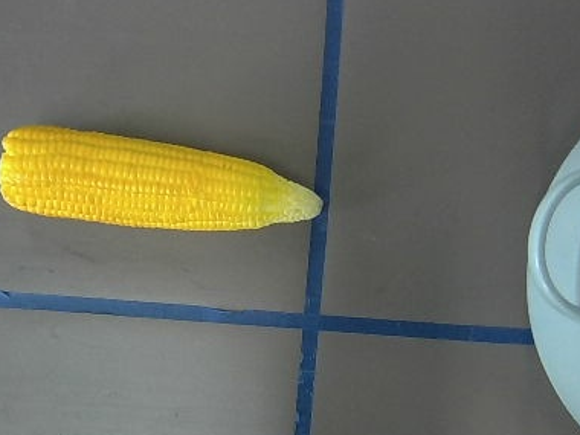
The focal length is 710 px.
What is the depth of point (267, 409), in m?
0.436
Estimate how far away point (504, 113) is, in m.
0.420
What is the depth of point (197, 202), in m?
0.386
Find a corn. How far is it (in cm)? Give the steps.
Pixel: (58, 173)
Edges: (155, 226), (165, 145)
Apparent size = sqrt((165 - 155)^2 + (226 - 145)^2) = 82 px
Real size ≈ 4.4 cm
Depth = focal length * real size / apparent size = 710 * 4.4 / 82 = 38.1 cm
